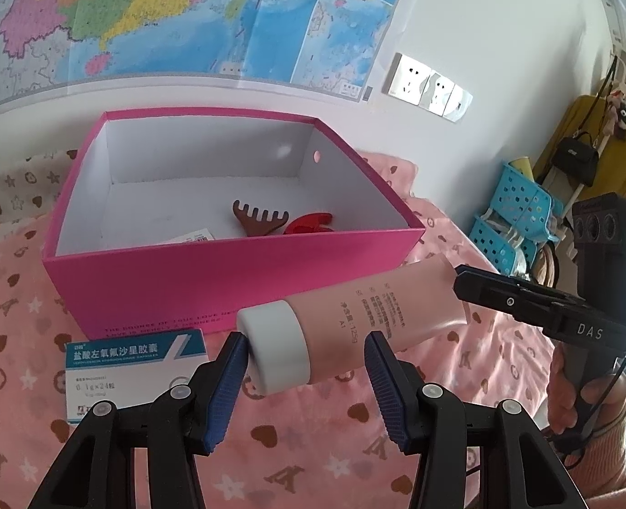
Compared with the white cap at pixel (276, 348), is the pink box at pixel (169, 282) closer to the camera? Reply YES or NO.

NO

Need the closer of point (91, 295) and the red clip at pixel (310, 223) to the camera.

Point (91, 295), I think.

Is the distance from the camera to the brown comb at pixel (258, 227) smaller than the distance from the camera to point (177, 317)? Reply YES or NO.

NO

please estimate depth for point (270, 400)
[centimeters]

Estimated at 19.1 centimeters.

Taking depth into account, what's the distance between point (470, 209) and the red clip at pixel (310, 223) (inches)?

Estimated: 29.5 inches.

